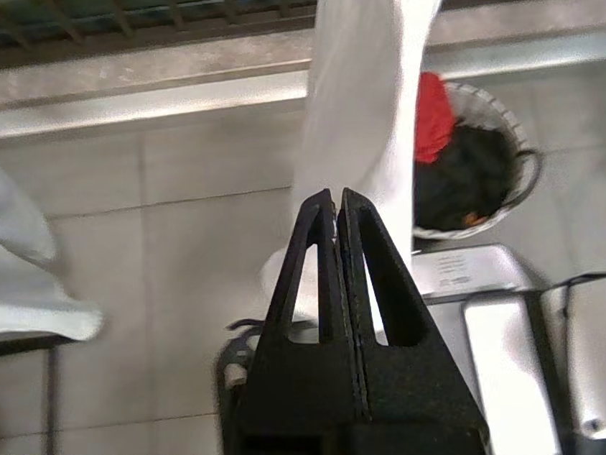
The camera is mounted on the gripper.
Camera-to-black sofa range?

I can't answer that: there isn't a black sofa in the photo.

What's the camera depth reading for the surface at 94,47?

That's 1151 mm.

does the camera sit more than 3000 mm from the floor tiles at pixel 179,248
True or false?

False.

